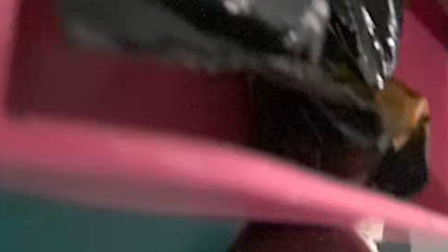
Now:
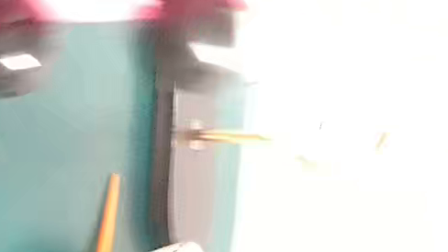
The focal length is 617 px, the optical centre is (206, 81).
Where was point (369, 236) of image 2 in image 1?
out of view
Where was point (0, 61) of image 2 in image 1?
moved
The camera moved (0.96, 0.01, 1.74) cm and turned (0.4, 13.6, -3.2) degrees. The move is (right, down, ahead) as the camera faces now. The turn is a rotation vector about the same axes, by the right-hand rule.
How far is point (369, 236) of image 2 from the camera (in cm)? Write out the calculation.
Same point in image 1: out of view, so can't triangulate
Depth by eye ≈ 76.6 cm
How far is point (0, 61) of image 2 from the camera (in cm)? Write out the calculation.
Same point in image 1: it moved, so can't triangulate
Depth by eye ≈ 16.1 cm
